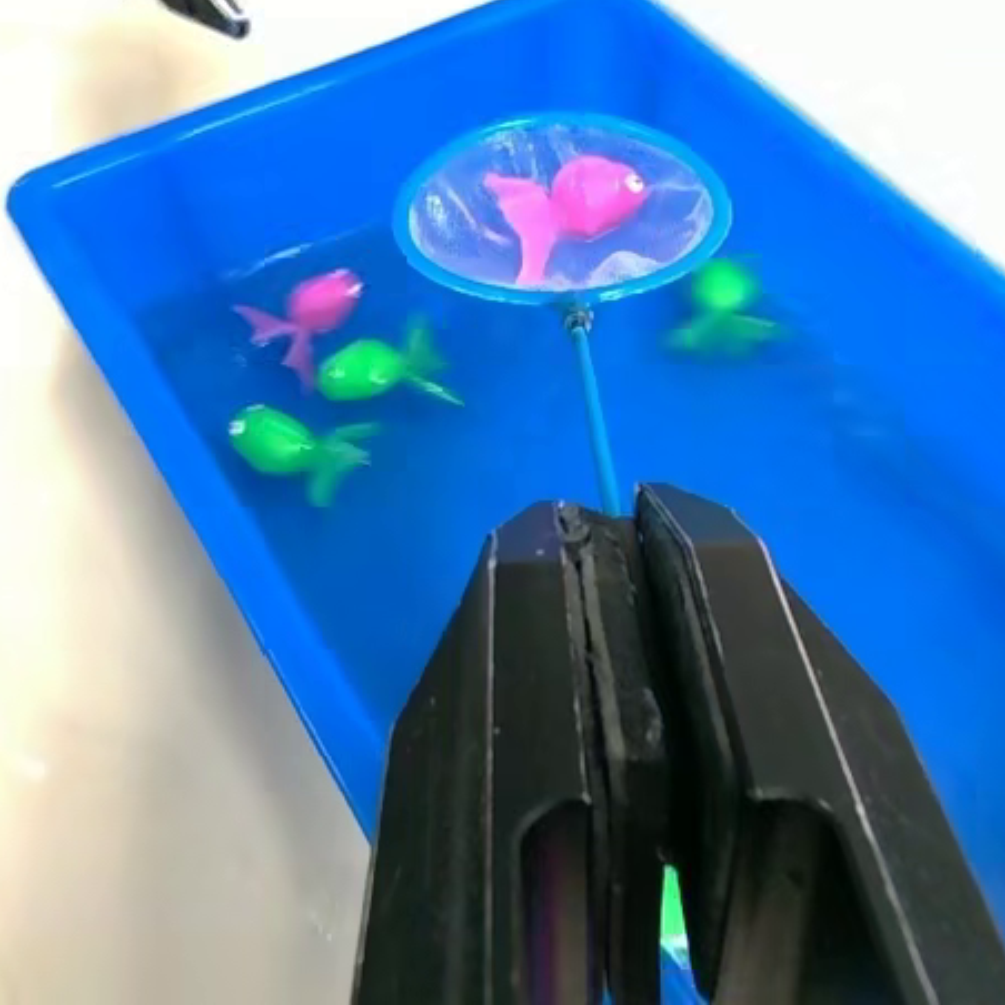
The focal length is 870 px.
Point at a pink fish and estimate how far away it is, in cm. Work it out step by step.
Pixel: (596, 192)
Edge pixels: (513, 228), (643, 184)
Size in pixels = sqrt((643 - 513)**2 + (228 - 184)**2) = 137 px
Physical size ~ 3.1 cm
Depth = focal length * physical size / size in pixels = 870 * 3.1 / 137 = 19.7 cm
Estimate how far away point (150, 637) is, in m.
0.225
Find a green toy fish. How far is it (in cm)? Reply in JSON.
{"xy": [723, 287], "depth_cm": 26.3}
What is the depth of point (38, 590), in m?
0.233
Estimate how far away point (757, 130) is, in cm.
24.7
